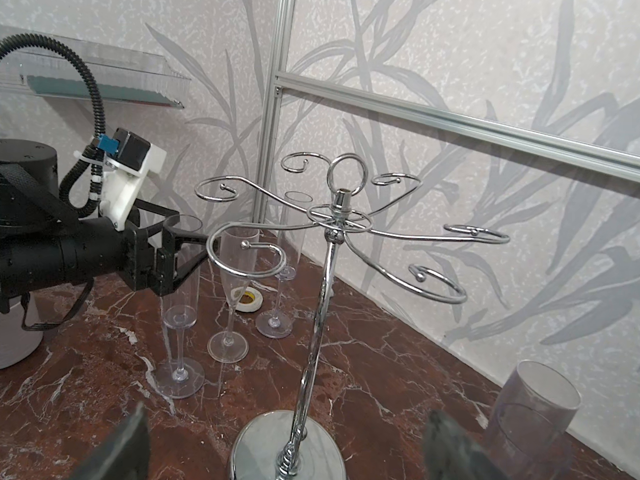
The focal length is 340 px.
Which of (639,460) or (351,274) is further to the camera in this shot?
(351,274)

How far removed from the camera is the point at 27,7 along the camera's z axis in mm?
489

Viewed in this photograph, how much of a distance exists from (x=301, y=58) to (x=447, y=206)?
0.487 m

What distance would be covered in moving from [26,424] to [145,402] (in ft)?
0.450

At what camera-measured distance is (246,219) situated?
3.398 feet

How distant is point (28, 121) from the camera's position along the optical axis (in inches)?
21.53

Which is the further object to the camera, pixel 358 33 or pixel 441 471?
pixel 358 33

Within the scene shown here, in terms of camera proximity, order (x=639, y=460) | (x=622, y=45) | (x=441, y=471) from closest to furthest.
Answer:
(x=441, y=471) < (x=622, y=45) < (x=639, y=460)

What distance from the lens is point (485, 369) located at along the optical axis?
71.0cm

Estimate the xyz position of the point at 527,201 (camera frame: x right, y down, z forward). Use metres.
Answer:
(0.341, -0.061, 0.614)

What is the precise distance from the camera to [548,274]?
619 millimetres

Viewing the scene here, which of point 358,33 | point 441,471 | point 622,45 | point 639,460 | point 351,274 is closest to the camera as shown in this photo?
point 441,471

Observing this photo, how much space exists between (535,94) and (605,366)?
41.3 centimetres

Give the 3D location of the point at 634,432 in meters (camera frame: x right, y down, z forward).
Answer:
(0.472, 0.272, 0.589)

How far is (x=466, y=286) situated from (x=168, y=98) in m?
0.672

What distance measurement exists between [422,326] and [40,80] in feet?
2.776

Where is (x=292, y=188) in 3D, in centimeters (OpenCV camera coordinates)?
(-8.3, -13.4, 95.4)

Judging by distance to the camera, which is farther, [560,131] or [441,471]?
[560,131]

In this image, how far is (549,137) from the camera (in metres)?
0.544

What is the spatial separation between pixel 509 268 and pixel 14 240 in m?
0.710

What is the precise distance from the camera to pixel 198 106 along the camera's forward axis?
0.776 m

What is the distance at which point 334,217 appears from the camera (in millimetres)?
292

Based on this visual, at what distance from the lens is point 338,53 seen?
0.779m
